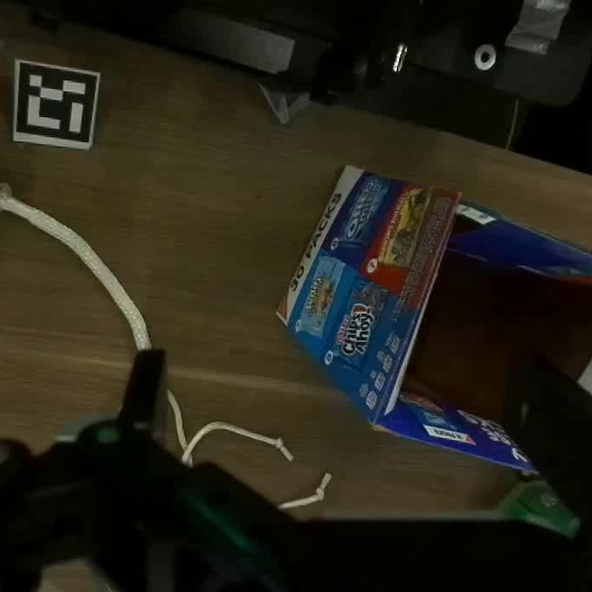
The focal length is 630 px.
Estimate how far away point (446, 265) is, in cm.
66.0
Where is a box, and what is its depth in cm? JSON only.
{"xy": [527, 298], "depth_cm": 67.4}
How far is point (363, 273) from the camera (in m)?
0.493
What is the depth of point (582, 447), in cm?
12.8
